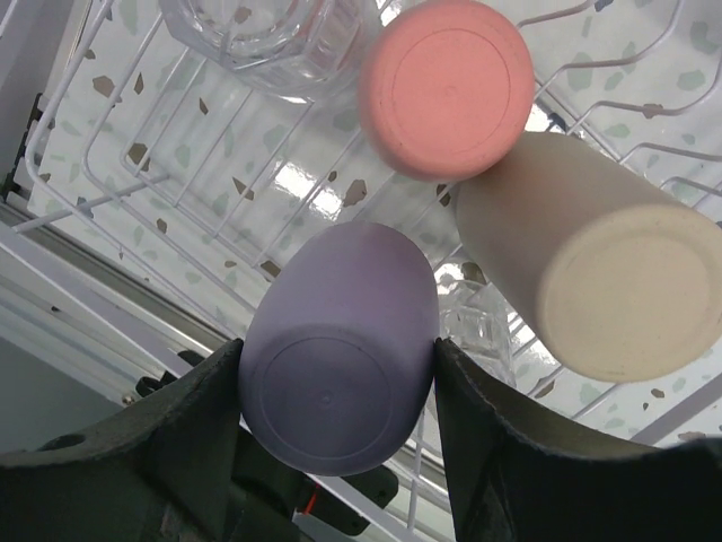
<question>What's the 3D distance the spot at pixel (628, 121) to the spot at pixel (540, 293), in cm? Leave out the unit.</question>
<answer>17.9</answer>
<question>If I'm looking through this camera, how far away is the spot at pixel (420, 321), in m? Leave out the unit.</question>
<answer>0.137</answer>
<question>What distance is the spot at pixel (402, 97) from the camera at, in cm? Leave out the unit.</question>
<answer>13.9</answer>
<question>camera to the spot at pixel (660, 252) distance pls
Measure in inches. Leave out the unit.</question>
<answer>5.0</answer>
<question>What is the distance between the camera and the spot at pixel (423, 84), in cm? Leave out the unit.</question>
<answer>13.7</answer>
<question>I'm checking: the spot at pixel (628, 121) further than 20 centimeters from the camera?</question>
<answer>yep</answer>
